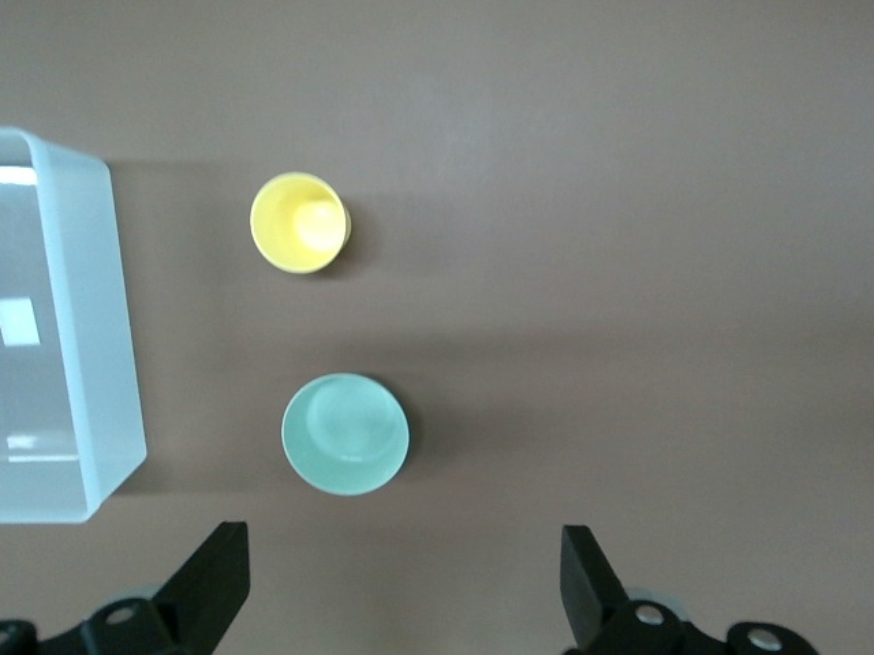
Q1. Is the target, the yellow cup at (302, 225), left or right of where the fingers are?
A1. left

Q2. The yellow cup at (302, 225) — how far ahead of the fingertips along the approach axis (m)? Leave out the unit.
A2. 0.342

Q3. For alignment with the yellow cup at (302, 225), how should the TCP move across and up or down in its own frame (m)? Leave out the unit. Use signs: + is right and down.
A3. [-0.120, -0.133]

